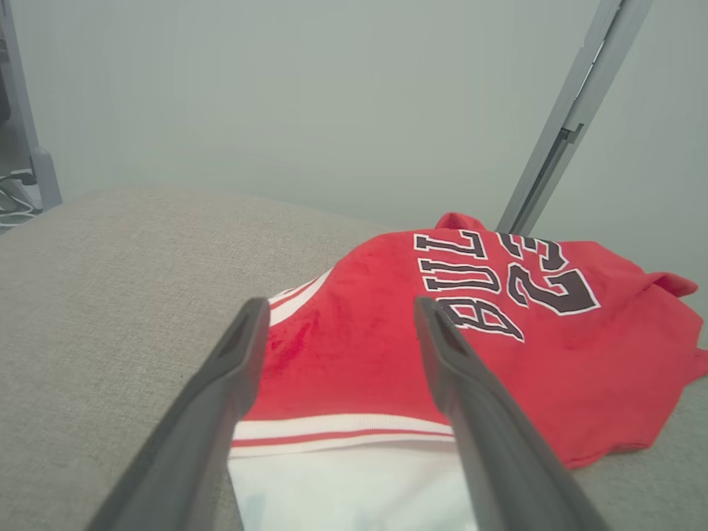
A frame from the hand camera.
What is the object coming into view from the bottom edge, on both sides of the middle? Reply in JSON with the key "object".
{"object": "gripper fingers"}
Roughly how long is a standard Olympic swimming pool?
50 metres
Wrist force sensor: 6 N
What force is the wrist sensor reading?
6 N
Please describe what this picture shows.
Two grey gripper fingers reach toward a red garment with white trim and black lettering, lying on a grey surface in front of a pale wall or panel.
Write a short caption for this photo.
Gripper over a crumpled garment
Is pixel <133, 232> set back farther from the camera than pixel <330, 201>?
No.
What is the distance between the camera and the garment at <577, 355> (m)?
0.251 m.
